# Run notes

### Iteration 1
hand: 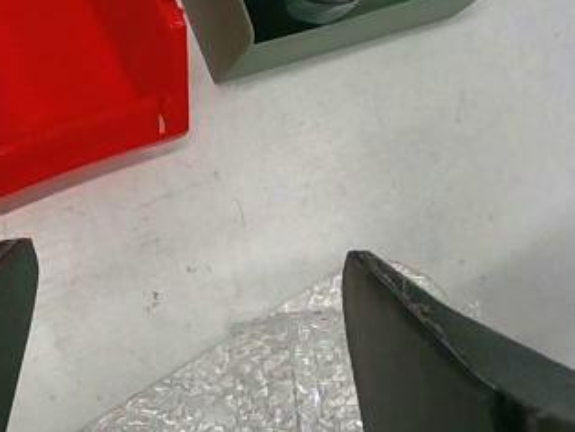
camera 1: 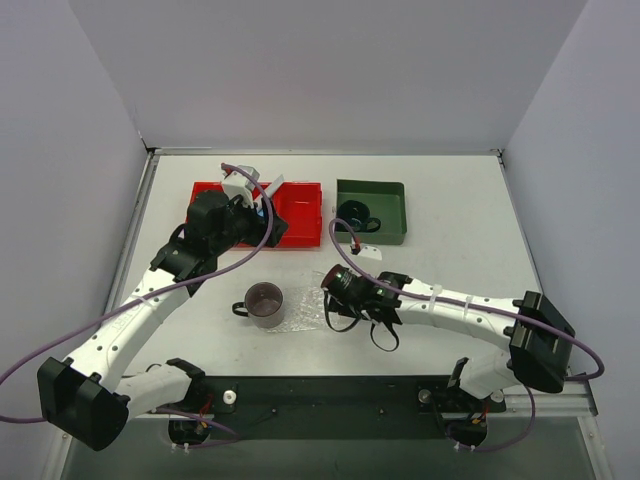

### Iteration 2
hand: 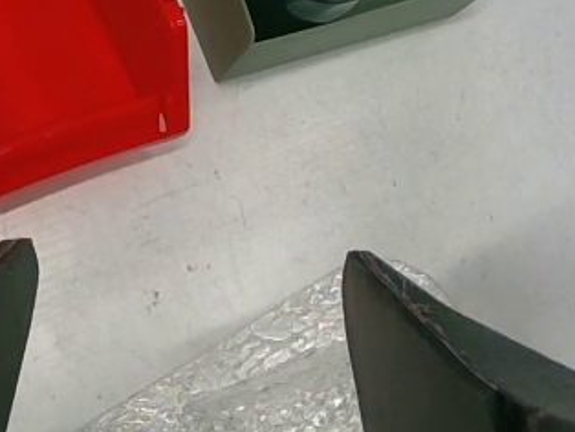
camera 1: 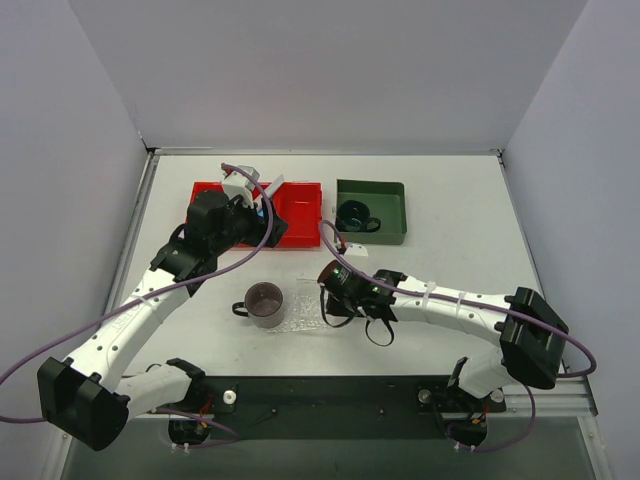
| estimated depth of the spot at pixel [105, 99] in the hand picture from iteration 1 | 0.39 metres |
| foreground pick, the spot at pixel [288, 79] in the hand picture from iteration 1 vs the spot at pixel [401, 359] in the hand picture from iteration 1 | the spot at pixel [401, 359] in the hand picture from iteration 1 |
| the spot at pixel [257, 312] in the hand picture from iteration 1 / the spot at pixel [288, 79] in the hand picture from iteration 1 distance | 0.14 metres |
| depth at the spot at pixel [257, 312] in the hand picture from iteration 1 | 0.40 metres |
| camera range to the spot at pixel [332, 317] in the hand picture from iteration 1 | 0.42 metres |
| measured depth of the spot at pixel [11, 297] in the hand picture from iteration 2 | 0.13 metres |
